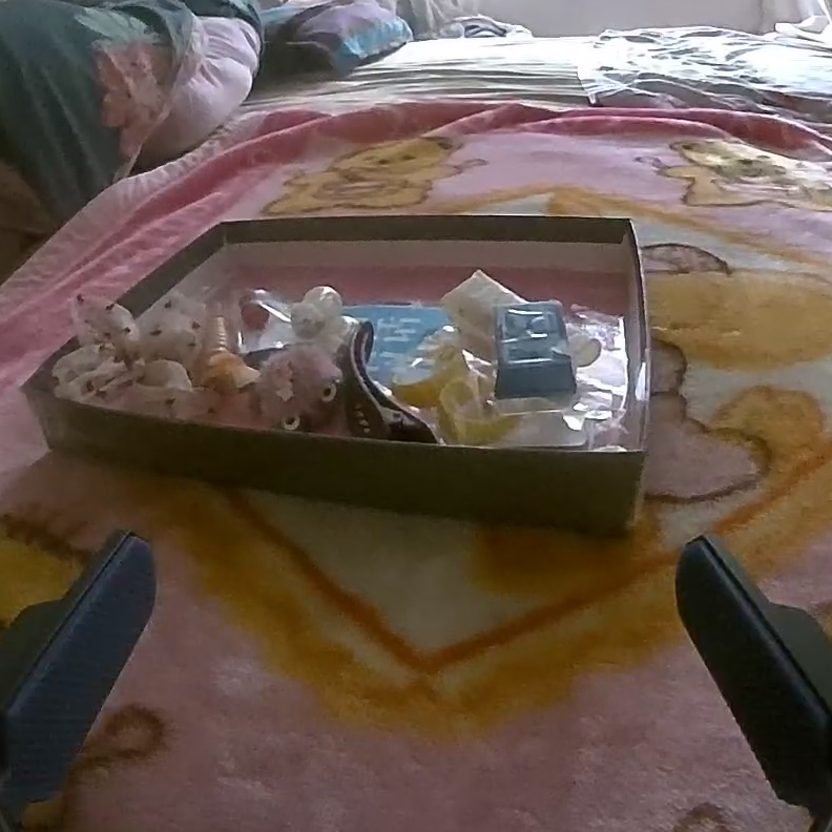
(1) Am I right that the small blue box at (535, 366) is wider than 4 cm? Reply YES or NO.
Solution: NO.
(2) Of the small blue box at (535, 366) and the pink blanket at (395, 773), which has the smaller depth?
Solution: The pink blanket.
